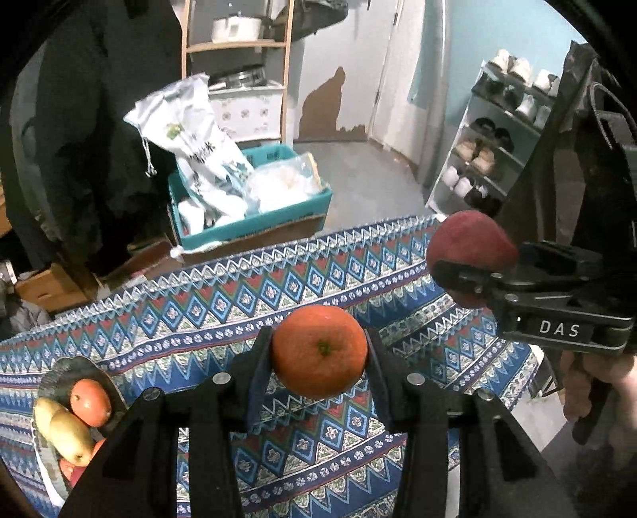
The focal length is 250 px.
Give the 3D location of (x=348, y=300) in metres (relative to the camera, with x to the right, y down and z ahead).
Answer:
(0.047, 0.048, 0.365)

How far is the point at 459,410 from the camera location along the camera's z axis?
0.200 ft

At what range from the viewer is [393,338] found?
335 mm

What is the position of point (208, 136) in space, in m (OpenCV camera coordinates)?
(-0.254, -0.312, 0.472)

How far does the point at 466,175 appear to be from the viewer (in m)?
0.949

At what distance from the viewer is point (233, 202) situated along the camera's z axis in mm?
500

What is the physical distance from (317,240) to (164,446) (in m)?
0.362

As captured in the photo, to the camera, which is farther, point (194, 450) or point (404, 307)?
point (404, 307)

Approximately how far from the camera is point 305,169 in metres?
0.487

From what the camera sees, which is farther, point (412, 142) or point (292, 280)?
point (412, 142)

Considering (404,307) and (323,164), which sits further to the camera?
(323,164)

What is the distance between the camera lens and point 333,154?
1.477 metres

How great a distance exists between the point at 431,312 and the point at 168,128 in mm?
567

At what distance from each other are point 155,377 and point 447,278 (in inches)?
12.41

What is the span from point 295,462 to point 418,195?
1.423m

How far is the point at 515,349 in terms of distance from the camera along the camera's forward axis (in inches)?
12.56

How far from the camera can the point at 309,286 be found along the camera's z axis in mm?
361
